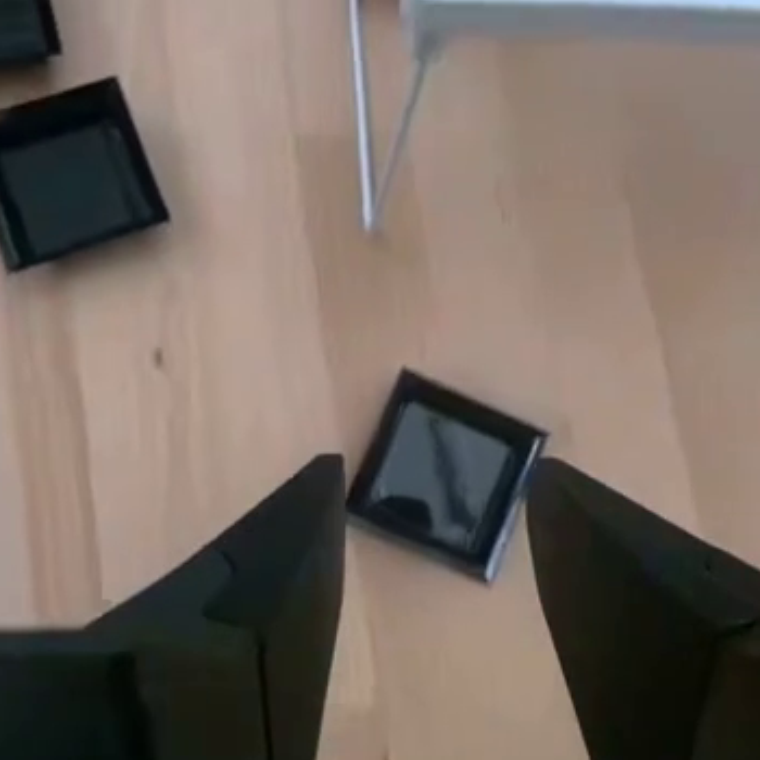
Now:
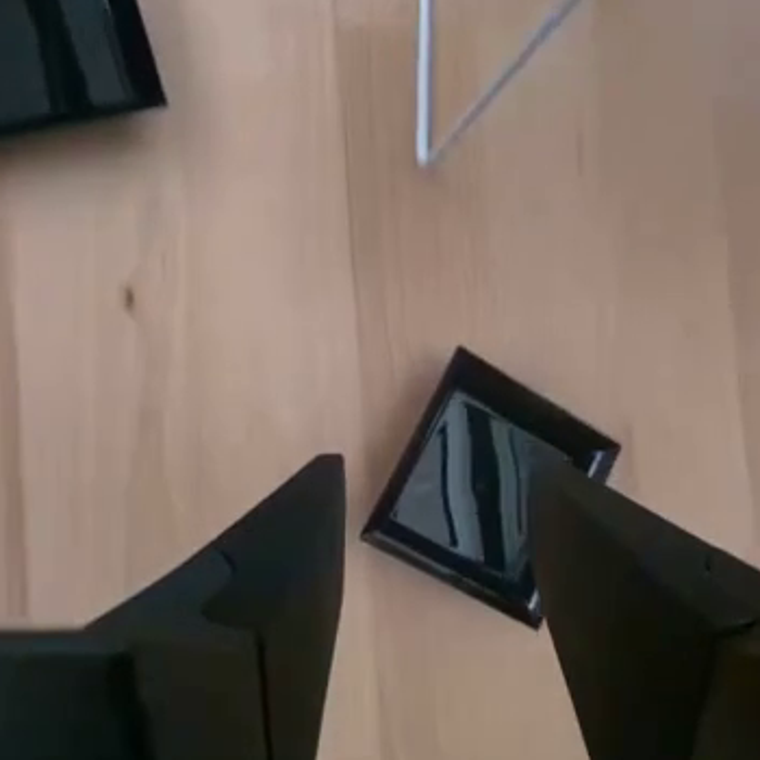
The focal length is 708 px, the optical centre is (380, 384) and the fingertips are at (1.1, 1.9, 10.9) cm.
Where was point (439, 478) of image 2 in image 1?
[403, 470]
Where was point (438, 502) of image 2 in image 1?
[405, 489]
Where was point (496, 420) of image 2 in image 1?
[443, 420]
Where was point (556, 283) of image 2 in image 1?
[490, 308]
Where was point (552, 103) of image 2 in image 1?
[472, 166]
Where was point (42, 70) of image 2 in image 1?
[85, 206]
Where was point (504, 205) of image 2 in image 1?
[439, 252]
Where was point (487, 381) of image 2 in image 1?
[429, 391]
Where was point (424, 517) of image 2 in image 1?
[396, 502]
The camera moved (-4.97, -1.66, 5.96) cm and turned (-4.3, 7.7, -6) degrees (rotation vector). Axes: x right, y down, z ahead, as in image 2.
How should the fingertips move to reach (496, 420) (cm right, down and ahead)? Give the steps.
In image 1: (443, 420)
Lens distortion: small
Without the rotation = (443, 420) rotated by (4.3, -7.7, 6) degrees = (346, 368)
Disparity in x = 346 - 496 = -150 px
Pixels from centre = 346 - 380 = -34 px
Depth = (focal length * move right - pixels from centre * move ahead) / disparity = (708 * (-4.97) - (-34) * 5.96) / (-150) = (-3518.76 - (-202.64)) / (-150) = -3316.12 / (-150) = 22.1 cm
Right of the camera = (x - centre x) * depth / focal length = (496 - 380) * 22.1 / 708 = 3.6 cm
Down from the camera = (y - centre y) * depth / focal length = (420 - 384) * 22.1 / 708 = 1.1 cm
Offset = (right, down, depth) - fingertips = (3.6, 1.1, 22.1) - (1.1, 1.9, 10.9) = (2.5, -0.8, 11.2) cm
Would the fingertips close on that exact spot? no
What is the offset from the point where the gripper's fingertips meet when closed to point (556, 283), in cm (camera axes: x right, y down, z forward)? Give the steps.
In image 1: (490, 308)
Lens distortion: small
Without the rotation = (490, 308) rotated by (4.3, -7.7, 6) degrees = (405, 262)
Disparity in x = 405 - 556 = -151 px
Pixels from centre = 405 - 380 = 25 px
Depth = (focal length * move right - pixels from centre * move ahead) / disparity = (708 * (-4.97) - 25 * 5.96) / (-151) = (-3518.76 - 149) / (-151) = -3667.76 / (-151) = 24.3 cm
Right of the camera = (x - centre x) * depth / focal length = (556 - 380) * 24.3 / 708 = 6.0 cm
Down from the camera = (y - centre y) * depth / focal length = (283 - 384) * 24.3 / 708 = -3.5 cm
Offset = (right, down, depth) - fingertips = (6.0, -3.5, 24.3) - (1.1, 1.9, 10.9) = (4.9, -5.4, 13.4) cm
Would the fingertips close on that exact spot? no
